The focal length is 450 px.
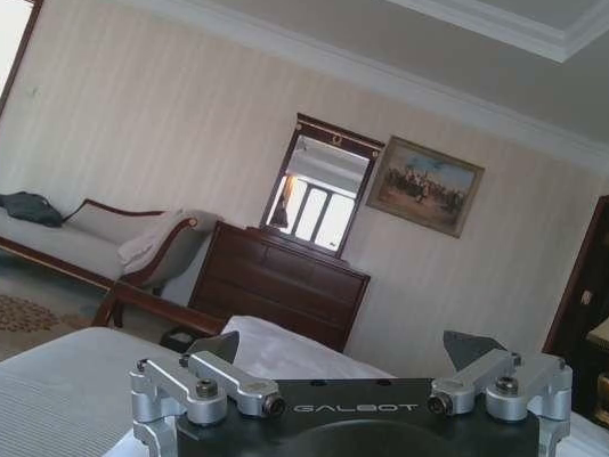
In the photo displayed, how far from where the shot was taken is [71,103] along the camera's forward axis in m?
3.739

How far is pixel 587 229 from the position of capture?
3.486 m

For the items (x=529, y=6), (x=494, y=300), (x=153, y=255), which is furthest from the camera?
(x=494, y=300)

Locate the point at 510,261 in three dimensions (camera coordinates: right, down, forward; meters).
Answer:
(1.661, 0.268, 3.564)

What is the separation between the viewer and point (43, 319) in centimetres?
256.5

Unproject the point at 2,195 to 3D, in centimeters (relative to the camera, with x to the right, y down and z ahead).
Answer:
(-222.8, -24.3, 337.5)

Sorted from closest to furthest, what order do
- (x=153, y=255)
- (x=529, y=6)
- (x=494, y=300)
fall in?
(x=529, y=6) → (x=153, y=255) → (x=494, y=300)

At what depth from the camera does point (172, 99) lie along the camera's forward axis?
3712 mm

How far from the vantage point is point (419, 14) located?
106.53 inches

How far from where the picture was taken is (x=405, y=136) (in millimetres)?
3631

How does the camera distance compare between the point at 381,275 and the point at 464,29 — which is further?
the point at 381,275

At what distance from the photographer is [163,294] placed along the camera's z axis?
135.96 inches

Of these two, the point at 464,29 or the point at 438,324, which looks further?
the point at 438,324

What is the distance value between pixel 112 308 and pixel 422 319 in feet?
8.388

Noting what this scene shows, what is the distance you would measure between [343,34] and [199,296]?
7.177 feet

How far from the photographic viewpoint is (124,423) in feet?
3.422

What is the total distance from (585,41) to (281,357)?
2.360 meters

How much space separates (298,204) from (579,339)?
242.0 cm

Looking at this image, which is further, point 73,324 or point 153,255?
point 153,255

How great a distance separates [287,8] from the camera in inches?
127.79

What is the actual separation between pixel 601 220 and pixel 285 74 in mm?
2742

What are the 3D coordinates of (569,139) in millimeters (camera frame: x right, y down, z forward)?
(2147, -720, 3570)

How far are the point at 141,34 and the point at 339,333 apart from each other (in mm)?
2867
